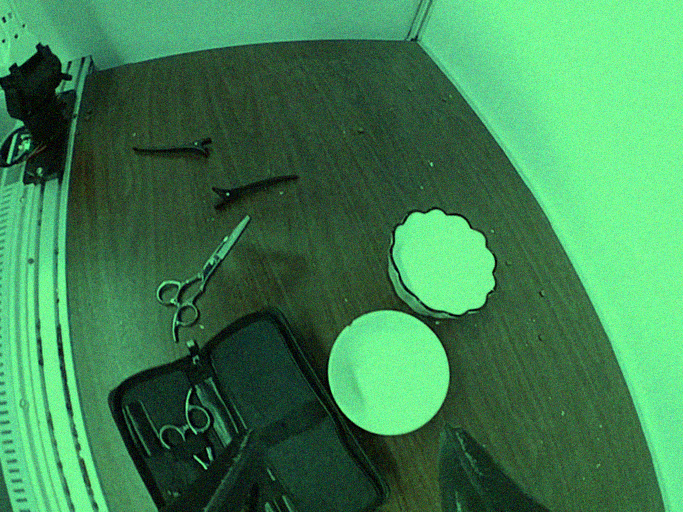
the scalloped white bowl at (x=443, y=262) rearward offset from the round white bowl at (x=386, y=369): 127mm
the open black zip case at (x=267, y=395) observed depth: 314mm
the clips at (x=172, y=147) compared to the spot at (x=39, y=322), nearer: The spot at (x=39, y=322)
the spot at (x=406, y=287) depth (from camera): 380mm
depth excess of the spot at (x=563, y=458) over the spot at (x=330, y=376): 62mm
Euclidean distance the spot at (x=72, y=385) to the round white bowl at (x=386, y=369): 331mm
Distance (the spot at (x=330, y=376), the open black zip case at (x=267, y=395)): 66mm
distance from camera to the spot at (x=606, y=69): 395mm
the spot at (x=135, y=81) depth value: 504mm
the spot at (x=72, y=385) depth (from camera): 290mm
